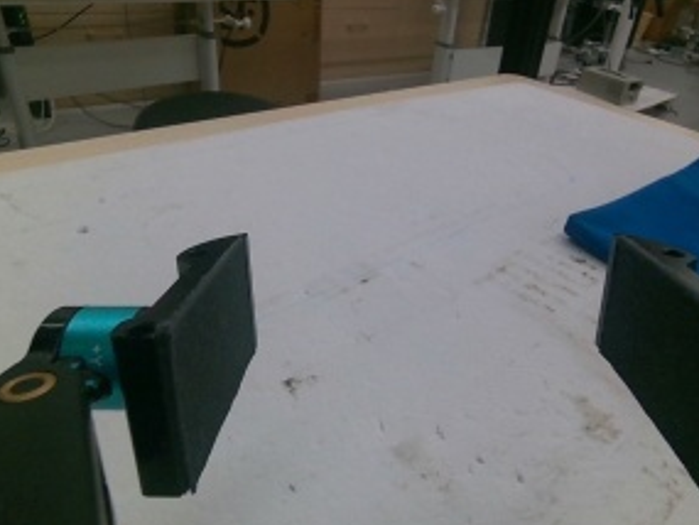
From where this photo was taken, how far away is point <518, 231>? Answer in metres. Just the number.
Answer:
0.314
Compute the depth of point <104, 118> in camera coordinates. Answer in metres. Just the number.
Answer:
2.090
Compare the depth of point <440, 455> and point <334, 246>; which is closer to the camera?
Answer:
point <440, 455>
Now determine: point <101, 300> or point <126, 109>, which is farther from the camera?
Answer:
point <126, 109>
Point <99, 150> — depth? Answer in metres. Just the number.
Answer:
0.373
